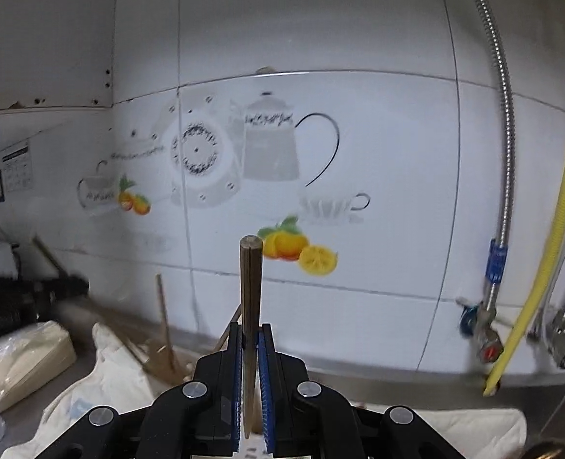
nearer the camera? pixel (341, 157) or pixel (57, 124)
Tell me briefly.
Pixel (341, 157) is closer to the camera.
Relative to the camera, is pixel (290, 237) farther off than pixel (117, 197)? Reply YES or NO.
NO
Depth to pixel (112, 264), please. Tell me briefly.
Pixel (112, 264) sits about 45.1 cm away.
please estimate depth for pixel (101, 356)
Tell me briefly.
The camera is 45.0 cm from pixel (101, 356).
